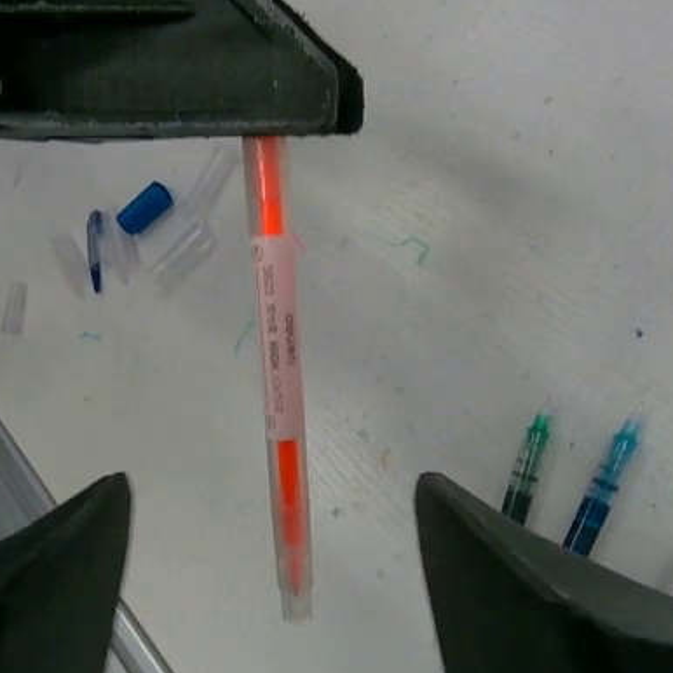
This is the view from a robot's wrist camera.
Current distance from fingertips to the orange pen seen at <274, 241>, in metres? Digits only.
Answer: 0.045
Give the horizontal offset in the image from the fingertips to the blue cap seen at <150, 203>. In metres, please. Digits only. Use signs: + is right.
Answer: -0.070
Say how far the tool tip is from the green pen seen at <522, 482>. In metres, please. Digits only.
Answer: 0.145
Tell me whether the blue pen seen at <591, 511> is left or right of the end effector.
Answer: right
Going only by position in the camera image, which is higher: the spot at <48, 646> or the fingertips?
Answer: the fingertips
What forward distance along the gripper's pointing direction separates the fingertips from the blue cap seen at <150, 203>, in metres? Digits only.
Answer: 0.231
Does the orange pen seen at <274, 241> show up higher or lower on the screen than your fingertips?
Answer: higher
